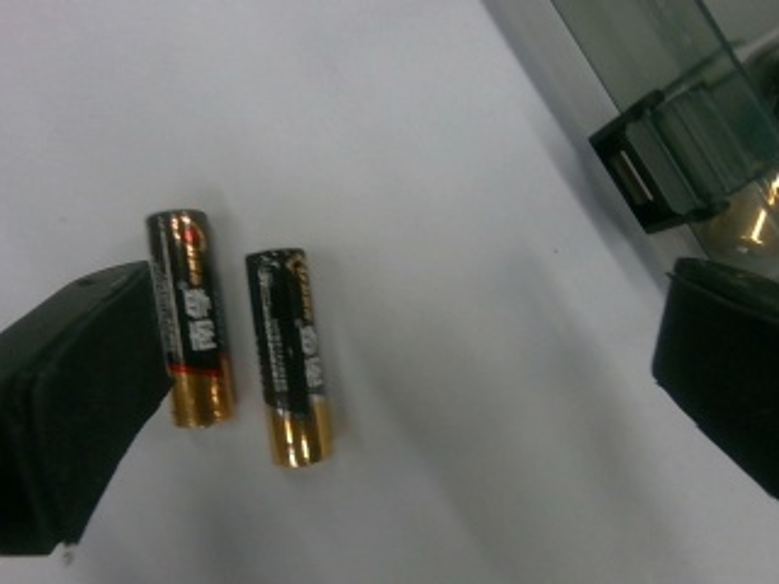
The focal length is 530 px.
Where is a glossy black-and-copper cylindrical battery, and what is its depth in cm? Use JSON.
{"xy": [188, 302], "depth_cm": 11.8}
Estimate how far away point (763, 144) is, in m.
0.087
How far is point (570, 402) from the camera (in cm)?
12.7
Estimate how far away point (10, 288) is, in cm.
13.3
